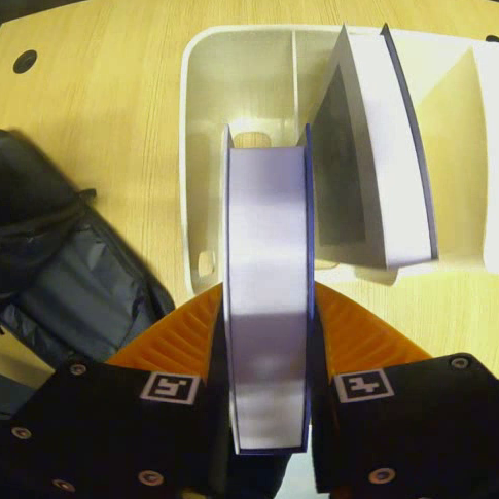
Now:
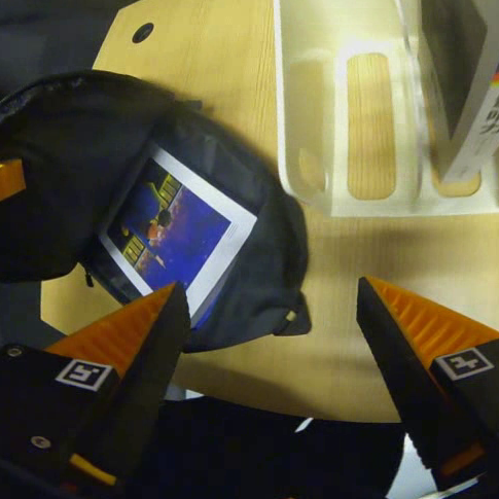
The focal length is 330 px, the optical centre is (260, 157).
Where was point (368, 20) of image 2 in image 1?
[260, 103]
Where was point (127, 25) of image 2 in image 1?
[8, 46]
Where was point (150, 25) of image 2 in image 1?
[34, 53]
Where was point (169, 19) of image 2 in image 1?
[54, 50]
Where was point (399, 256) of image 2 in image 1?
hidden
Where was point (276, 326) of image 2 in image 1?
hidden
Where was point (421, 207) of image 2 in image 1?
hidden
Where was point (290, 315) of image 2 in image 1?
hidden
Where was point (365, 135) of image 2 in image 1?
hidden
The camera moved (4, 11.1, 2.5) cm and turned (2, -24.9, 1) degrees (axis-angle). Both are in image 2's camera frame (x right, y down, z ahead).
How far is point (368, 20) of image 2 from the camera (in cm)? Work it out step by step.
Match in image 1: (260, 103)
Lens distortion: too large to triangulate
Estimated depth ~ 31.7 cm
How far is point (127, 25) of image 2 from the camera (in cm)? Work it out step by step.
Match in image 1: (8, 46)
Lens distortion: too large to triangulate
Estimated depth ~ 66.7 cm
